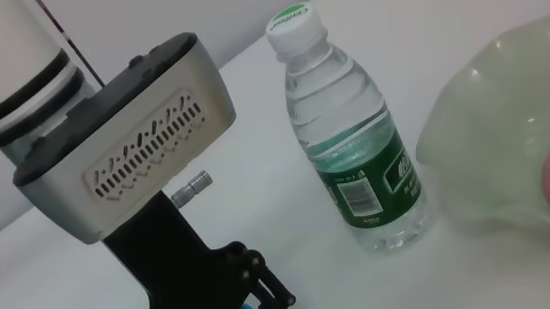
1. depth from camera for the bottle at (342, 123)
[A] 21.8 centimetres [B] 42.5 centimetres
B
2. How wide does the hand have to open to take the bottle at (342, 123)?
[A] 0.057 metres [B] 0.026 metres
A
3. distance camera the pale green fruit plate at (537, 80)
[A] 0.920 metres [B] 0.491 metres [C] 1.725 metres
B
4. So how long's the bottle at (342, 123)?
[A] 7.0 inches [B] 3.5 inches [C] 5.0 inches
A
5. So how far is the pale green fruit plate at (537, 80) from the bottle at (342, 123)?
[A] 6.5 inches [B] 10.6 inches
A
